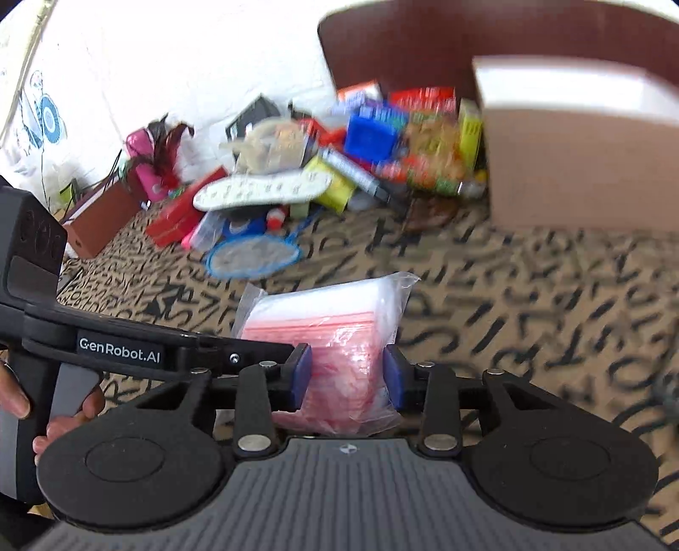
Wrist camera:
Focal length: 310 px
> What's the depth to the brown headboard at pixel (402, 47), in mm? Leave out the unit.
391
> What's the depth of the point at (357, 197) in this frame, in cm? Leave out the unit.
35.9
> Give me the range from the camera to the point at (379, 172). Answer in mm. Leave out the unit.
297
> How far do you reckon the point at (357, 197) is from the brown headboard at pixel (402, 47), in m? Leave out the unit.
0.272
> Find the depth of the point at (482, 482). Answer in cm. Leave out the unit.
4.1
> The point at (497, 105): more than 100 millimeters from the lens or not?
yes
